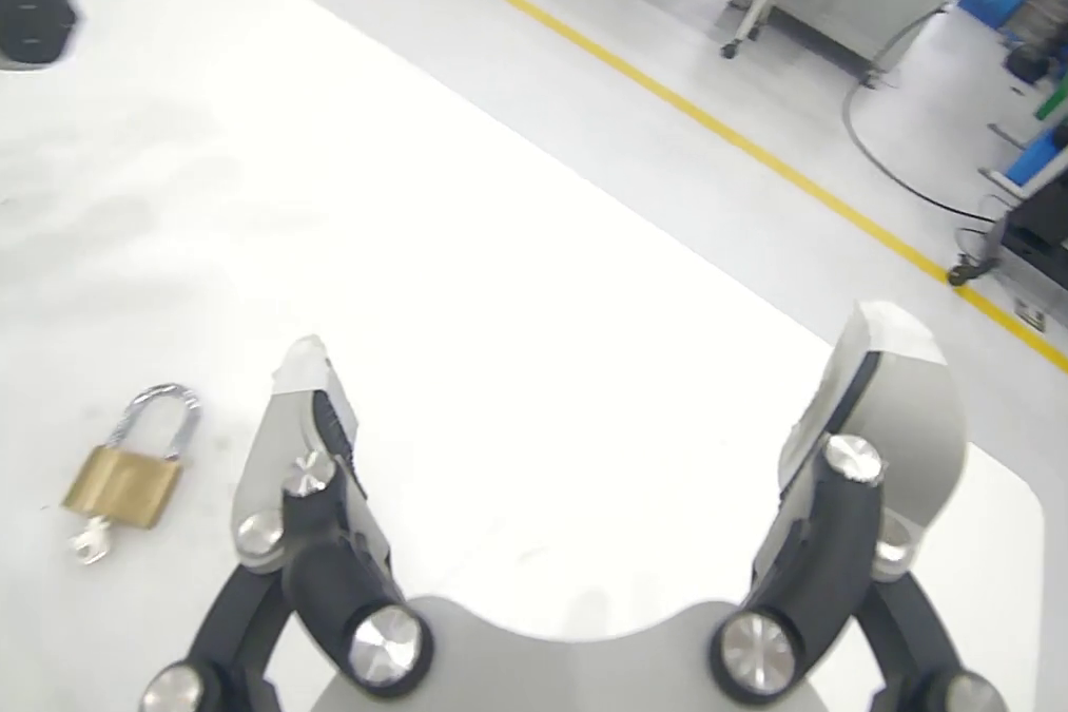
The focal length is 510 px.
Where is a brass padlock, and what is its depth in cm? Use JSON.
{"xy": [119, 483], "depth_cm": 24.0}
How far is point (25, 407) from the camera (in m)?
0.258
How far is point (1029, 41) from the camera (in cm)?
380.0
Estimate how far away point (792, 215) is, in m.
1.777
